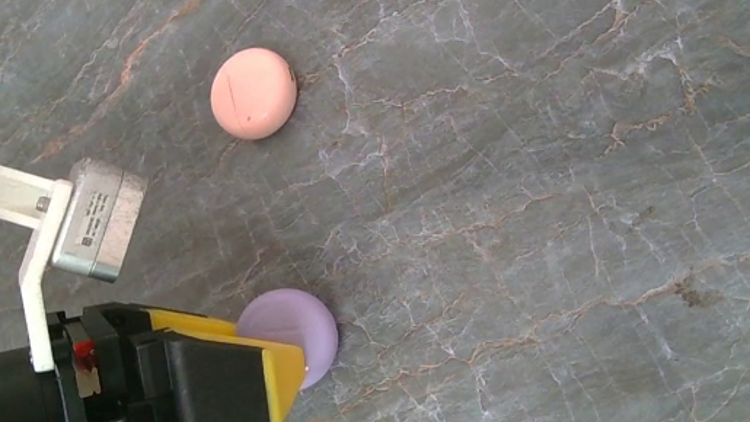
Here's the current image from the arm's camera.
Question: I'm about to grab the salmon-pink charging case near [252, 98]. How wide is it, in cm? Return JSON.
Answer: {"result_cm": 4.8}

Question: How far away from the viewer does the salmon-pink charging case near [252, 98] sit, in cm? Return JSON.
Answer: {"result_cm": 29.8}

